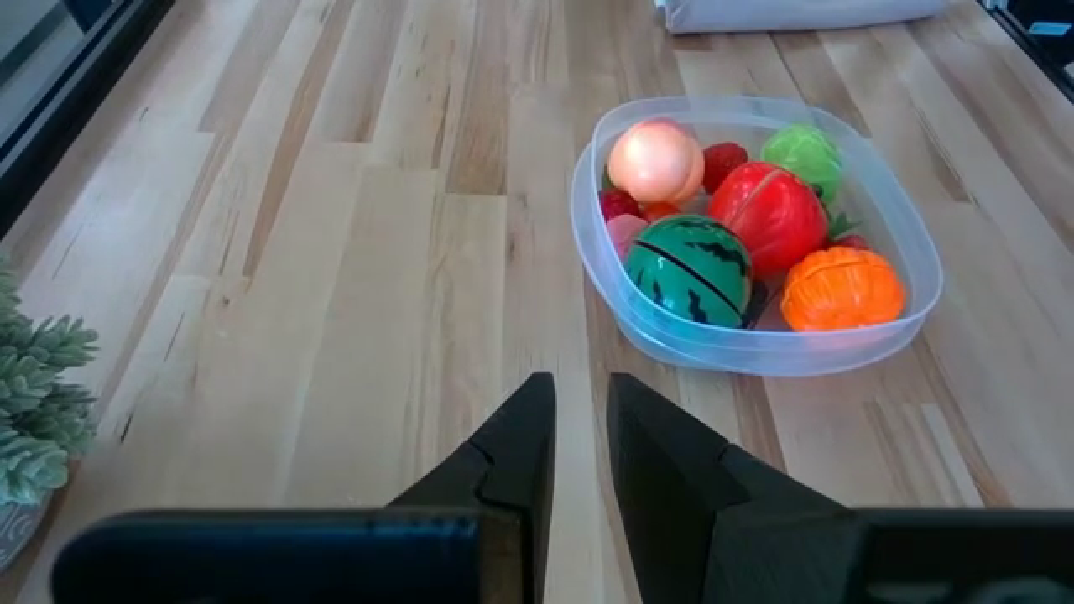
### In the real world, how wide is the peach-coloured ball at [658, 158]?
About 50 mm.

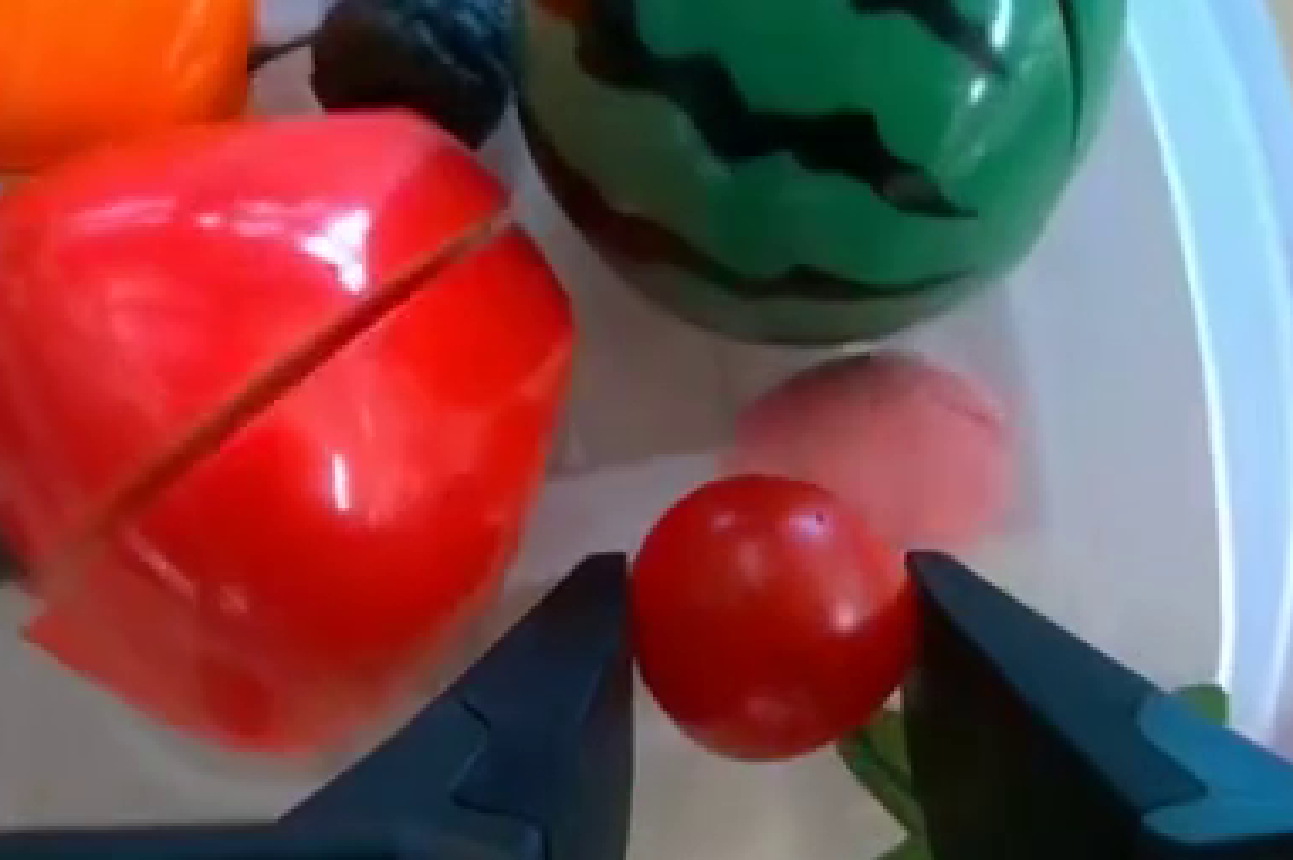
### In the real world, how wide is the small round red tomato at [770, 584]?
About 24 mm.

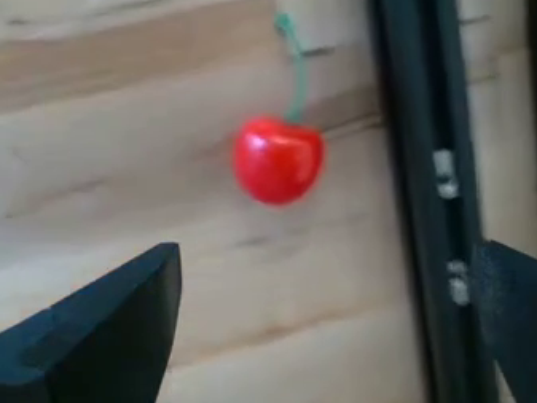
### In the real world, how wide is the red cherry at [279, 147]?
About 26 mm.

